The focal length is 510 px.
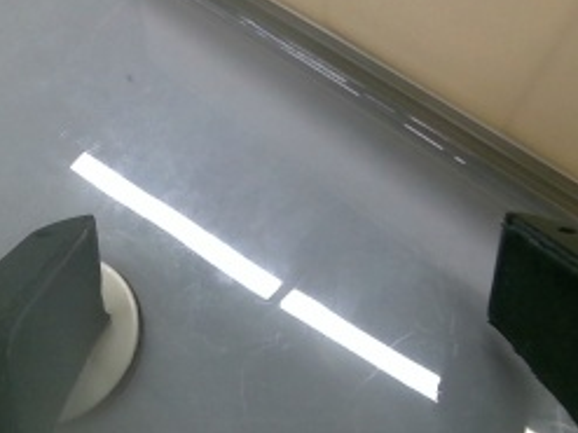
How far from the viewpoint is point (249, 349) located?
0.105 metres

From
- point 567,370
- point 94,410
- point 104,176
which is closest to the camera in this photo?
point 567,370

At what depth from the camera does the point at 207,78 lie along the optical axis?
0.461ft

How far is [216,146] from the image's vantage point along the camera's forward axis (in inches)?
5.09

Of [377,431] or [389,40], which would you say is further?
[389,40]

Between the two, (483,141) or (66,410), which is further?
(483,141)

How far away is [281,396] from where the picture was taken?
101 mm

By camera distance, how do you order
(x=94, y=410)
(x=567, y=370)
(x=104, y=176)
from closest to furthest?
(x=567, y=370)
(x=94, y=410)
(x=104, y=176)

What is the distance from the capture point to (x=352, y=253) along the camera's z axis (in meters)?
0.116

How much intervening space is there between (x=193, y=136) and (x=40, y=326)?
74mm

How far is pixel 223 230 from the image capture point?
0.118m

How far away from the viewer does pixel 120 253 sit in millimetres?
115

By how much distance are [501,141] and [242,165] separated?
63 mm

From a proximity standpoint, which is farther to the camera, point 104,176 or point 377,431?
point 104,176

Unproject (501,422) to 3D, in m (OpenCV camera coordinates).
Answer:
(0.041, 0.040, 0.101)

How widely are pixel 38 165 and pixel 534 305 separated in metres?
0.114

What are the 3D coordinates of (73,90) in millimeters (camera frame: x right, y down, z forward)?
(-60, -35, 137)

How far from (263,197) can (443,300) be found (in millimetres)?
47

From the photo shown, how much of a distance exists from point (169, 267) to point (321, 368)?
4.0cm

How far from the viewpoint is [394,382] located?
4.07 inches

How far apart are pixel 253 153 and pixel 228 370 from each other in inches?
2.12

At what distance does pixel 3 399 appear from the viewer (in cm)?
5.8

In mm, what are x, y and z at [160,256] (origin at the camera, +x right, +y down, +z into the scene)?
(-30, 9, 115)
